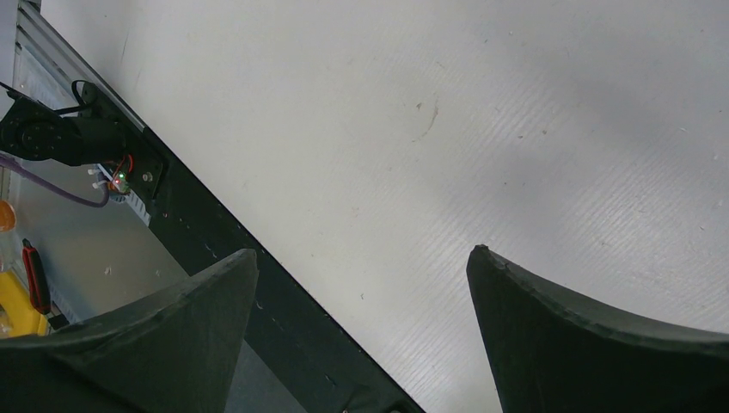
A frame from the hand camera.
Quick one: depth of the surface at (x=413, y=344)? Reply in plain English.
36.1 cm or so.

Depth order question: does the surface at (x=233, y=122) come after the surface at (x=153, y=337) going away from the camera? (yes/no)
yes

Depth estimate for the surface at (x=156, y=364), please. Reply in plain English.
7.7 cm.

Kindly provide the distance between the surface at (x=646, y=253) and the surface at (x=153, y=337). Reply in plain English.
About 30.1 cm.

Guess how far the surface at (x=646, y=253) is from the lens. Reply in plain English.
25.6 cm.

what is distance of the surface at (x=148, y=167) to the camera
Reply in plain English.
The depth is 50.0 cm.

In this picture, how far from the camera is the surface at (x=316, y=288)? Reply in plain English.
The camera is 40.5 cm from the surface at (x=316, y=288).

